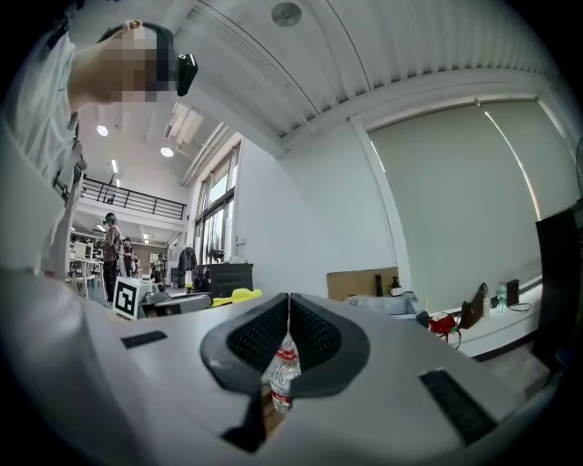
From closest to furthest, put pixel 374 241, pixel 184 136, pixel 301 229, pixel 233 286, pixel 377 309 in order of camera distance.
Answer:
pixel 377 309, pixel 374 241, pixel 233 286, pixel 301 229, pixel 184 136

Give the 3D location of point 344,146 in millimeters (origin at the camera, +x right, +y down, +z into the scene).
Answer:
(618, -946, 1382)

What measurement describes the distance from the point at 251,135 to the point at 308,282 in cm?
191.9

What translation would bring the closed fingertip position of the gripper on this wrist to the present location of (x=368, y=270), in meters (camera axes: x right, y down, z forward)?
(0.645, 0.297, 0.911)

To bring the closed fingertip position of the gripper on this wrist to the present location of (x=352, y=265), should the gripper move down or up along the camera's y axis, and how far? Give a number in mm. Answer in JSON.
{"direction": "down", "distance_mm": 276}

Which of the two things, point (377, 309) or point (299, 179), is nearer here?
point (377, 309)

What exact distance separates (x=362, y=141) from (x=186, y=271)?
512.1cm

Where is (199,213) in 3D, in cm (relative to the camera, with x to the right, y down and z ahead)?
(-357.4, -58.0, 475.0)

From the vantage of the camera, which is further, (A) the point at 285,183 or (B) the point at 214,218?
(B) the point at 214,218

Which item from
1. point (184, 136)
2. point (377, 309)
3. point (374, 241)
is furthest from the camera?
point (184, 136)

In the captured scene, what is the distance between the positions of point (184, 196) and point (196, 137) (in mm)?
2653

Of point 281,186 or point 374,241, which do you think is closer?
point 374,241

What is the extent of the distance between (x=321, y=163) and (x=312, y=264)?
116.6 cm

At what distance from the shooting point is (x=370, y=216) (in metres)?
1.13

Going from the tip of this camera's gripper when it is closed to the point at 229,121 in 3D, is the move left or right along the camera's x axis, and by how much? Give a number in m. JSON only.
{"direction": "left", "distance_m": 0.725}

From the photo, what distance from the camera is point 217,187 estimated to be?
13.457 ft

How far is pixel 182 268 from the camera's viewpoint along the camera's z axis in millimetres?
3496

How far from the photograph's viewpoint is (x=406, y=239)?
3.504 ft

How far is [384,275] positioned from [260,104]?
227.0 centimetres

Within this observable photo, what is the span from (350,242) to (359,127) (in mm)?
1313

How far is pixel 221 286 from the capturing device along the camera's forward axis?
1143 mm

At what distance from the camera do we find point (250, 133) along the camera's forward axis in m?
1.53

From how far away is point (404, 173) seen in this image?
3.723ft

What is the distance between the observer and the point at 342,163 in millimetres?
1367

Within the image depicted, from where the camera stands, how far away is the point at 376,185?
112.8cm

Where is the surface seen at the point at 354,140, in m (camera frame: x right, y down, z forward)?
(0.723, -0.996, 1.321)

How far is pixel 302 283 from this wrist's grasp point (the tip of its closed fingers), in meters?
1.39
